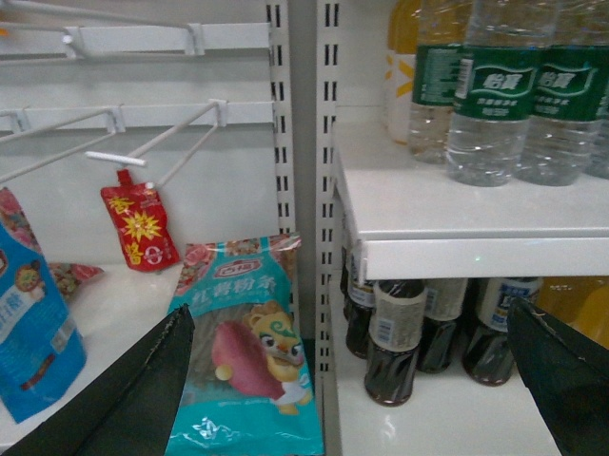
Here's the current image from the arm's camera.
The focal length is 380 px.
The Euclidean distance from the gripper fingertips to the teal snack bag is 36.8 centimeters.
